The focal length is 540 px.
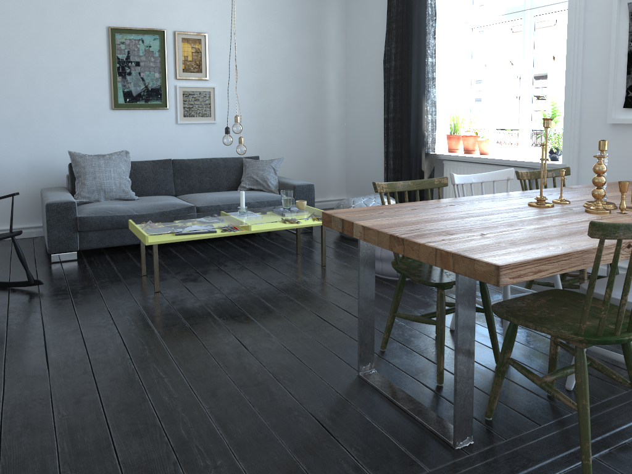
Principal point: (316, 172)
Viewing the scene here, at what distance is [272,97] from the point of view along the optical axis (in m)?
6.27

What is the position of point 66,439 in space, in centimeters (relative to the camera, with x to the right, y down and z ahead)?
(-88, 95, 192)

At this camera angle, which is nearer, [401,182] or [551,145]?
[401,182]

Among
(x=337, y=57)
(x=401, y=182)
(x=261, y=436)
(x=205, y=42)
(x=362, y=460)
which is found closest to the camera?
(x=362, y=460)

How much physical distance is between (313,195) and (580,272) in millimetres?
2881

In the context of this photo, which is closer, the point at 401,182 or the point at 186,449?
the point at 186,449

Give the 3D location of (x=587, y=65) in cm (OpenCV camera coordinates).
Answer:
(193, -76, 386)

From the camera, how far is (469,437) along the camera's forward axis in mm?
1879

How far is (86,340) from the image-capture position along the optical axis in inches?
109

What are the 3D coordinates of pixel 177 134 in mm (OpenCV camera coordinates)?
(-1474, -404, 5781)

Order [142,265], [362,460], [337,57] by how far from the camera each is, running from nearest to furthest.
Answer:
[362,460] → [142,265] → [337,57]

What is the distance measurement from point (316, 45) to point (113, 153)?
271 cm

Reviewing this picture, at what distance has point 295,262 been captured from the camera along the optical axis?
4.24 meters

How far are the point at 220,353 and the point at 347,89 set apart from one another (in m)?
4.58

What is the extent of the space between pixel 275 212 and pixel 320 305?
26.7 feet

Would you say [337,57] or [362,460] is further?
[337,57]

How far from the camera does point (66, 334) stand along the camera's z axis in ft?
9.38

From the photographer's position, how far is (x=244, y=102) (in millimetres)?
6112

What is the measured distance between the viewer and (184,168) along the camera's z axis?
545 centimetres

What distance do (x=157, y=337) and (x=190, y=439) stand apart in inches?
38.2

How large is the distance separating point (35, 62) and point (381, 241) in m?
4.40

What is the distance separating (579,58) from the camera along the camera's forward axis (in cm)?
389

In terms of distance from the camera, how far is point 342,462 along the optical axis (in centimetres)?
179
